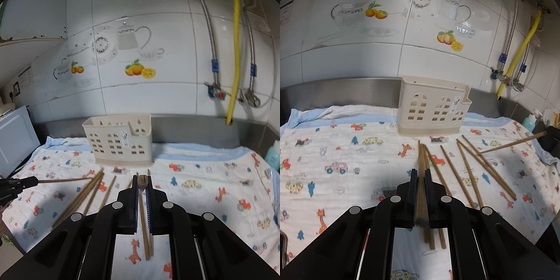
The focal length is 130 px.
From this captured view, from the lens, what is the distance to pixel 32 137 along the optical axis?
0.53 m

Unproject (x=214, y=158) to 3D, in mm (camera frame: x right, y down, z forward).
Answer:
(244, 60, 380)

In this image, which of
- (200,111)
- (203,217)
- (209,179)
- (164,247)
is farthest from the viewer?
(200,111)

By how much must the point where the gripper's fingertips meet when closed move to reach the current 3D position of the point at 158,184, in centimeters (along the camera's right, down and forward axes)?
(4.7, 7.2, 20.1)

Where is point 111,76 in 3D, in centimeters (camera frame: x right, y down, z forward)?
(-9.9, -22.3, 41.6)

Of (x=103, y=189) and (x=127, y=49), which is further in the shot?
(x=127, y=49)

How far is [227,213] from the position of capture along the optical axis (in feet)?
0.71

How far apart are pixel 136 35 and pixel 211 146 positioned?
1.520 ft

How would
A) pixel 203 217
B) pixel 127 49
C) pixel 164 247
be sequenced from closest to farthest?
pixel 203 217, pixel 164 247, pixel 127 49

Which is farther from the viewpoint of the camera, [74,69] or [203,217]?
[74,69]

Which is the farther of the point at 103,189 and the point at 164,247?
the point at 103,189

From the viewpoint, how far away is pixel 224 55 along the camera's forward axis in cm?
28.9

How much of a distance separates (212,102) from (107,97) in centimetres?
36.7

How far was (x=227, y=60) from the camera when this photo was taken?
11.56 inches

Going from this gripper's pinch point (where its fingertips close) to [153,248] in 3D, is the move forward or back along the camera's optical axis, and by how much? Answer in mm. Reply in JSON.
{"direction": "forward", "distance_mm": 58}

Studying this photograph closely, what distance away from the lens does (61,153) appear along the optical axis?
50.6 cm

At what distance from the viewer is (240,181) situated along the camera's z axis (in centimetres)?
28.3

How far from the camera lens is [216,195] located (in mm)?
267

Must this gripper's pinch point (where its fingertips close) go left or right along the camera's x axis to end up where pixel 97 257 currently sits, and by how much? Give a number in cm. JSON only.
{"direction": "left", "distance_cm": 1.9}

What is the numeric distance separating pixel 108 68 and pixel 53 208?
470mm

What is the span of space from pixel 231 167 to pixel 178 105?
0.879 feet

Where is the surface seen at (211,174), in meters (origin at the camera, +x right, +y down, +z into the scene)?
(0.202, 0.096, 0.327)

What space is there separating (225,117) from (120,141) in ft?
1.19

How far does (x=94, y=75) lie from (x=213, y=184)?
0.52 meters

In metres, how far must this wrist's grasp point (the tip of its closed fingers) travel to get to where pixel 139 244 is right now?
0.17

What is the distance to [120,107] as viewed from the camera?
1.550ft

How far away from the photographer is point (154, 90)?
1.362ft
